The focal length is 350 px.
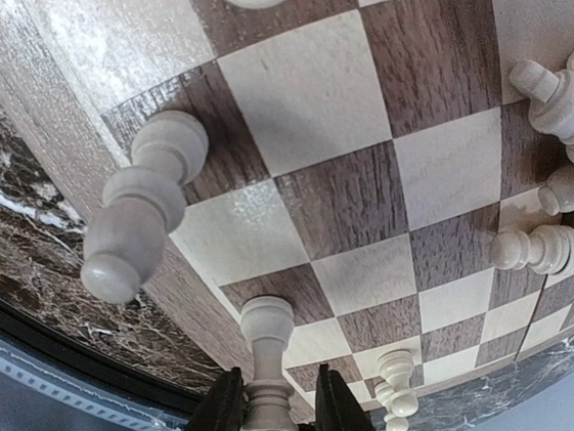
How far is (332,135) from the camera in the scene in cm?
7.6

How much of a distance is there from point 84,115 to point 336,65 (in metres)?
0.056

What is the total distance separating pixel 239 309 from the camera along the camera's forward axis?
0.374ft

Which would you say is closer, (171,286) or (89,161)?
(89,161)

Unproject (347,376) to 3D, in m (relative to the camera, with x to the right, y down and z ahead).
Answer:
(0.029, 0.075, 0.151)

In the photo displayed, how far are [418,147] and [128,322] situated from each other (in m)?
0.154

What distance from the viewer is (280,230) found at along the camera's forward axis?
93 mm

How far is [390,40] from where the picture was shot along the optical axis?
0.063 meters

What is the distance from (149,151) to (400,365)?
0.129 meters

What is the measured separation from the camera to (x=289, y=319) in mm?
109

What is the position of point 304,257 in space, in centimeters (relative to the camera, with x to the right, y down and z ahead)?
(0.5, 1.2, 9.9)

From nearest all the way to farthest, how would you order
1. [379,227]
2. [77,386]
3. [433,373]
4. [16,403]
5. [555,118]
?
[555,118]
[379,227]
[433,373]
[77,386]
[16,403]

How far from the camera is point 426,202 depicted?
3.50 inches

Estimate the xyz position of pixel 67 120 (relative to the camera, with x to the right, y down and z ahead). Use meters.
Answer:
(-0.051, -0.022, 0.069)

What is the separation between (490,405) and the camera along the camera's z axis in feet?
1.012

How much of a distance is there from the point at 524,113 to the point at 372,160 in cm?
4.3

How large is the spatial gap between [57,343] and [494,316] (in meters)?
0.239

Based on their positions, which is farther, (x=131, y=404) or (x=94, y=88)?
(x=131, y=404)

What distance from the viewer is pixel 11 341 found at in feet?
0.572

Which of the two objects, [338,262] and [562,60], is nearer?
[562,60]

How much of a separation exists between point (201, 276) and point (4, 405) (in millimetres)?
382

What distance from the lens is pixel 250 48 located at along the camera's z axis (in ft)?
0.206

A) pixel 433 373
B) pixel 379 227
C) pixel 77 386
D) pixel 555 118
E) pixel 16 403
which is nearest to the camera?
pixel 555 118
